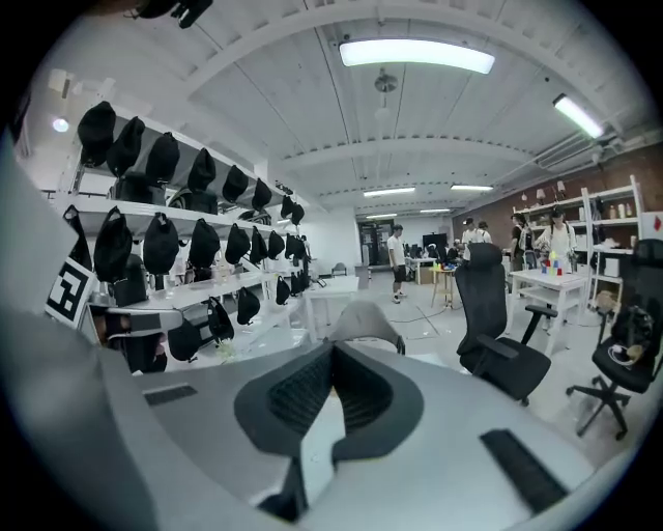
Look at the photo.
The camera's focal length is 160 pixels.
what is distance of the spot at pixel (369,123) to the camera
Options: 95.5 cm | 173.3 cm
173.3 cm
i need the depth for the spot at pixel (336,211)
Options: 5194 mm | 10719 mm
5194 mm
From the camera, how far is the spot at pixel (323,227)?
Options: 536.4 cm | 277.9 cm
536.4 cm
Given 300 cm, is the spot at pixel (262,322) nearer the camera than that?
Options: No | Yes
Yes
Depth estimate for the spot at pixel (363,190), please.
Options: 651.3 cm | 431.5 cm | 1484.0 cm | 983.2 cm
431.5 cm
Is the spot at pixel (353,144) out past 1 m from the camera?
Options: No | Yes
Yes
